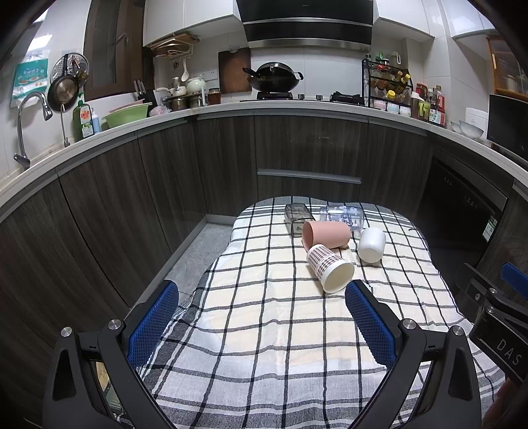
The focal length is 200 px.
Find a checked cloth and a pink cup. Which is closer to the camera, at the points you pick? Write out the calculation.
Checked cloth: at (264, 329), depth ≈ 31.2 cm
Pink cup: at (327, 233), depth ≈ 44.3 cm
Compare the depths: 31.2 < 44.3
Closer: checked cloth
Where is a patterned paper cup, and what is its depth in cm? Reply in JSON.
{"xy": [329, 267], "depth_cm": 34.8}
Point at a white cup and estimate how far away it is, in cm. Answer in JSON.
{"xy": [372, 245], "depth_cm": 40.0}
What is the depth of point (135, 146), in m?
0.68
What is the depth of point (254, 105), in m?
0.90
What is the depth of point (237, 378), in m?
0.24
